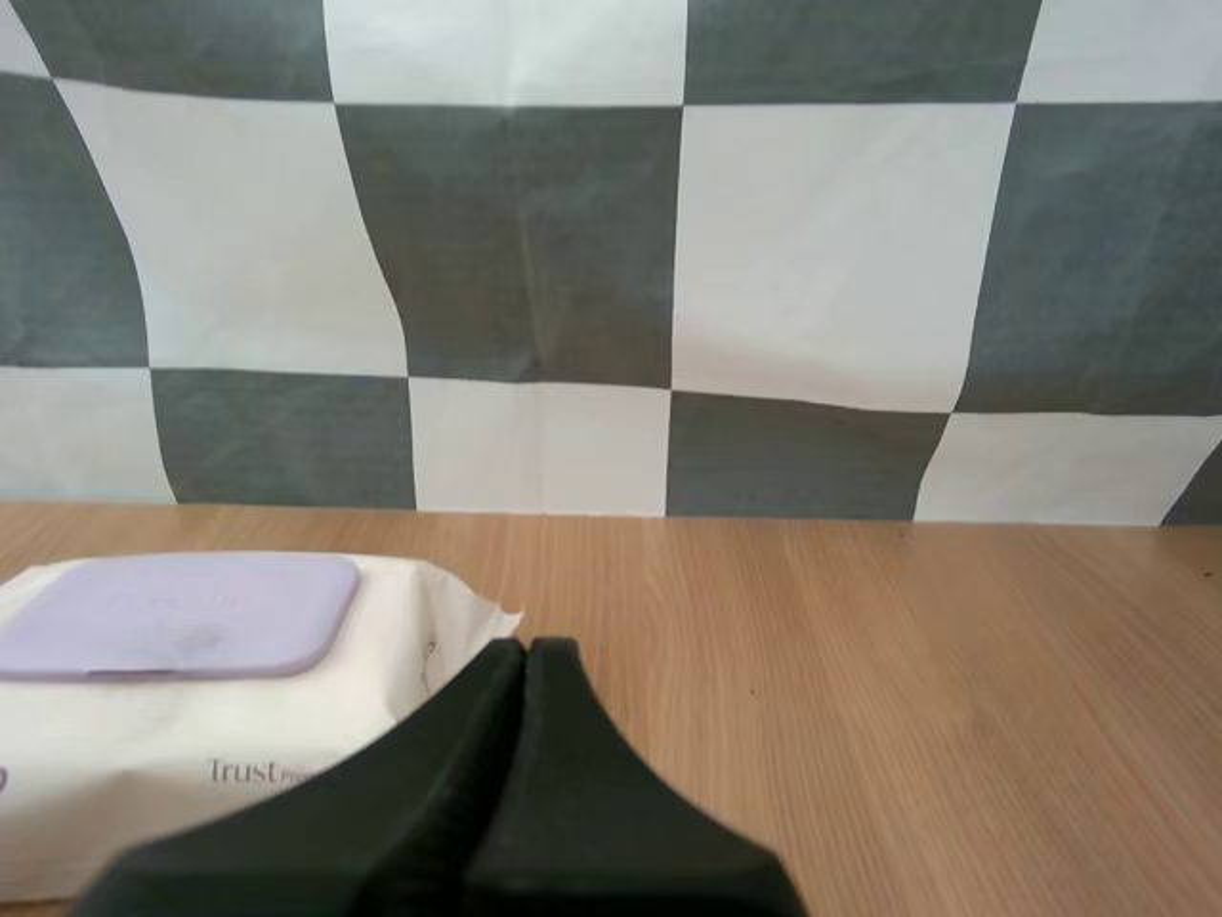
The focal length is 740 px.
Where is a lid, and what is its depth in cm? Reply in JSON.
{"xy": [182, 616], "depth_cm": 24.9}
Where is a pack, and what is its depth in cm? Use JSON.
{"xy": [212, 726], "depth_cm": 21.9}
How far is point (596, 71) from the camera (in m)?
0.322
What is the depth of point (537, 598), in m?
0.386
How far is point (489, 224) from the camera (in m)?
0.364
